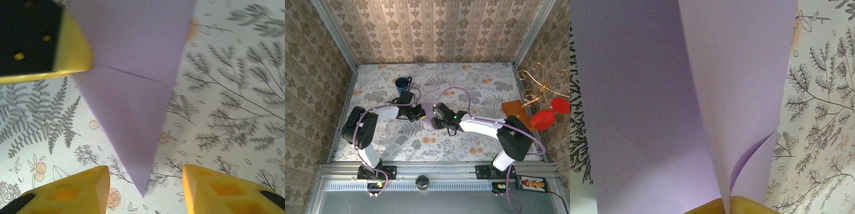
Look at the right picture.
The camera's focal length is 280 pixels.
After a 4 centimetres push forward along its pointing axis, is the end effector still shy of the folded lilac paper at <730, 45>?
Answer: No
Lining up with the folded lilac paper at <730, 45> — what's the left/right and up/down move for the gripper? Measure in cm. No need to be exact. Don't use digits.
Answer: Zero centimetres to the left, five centimetres up
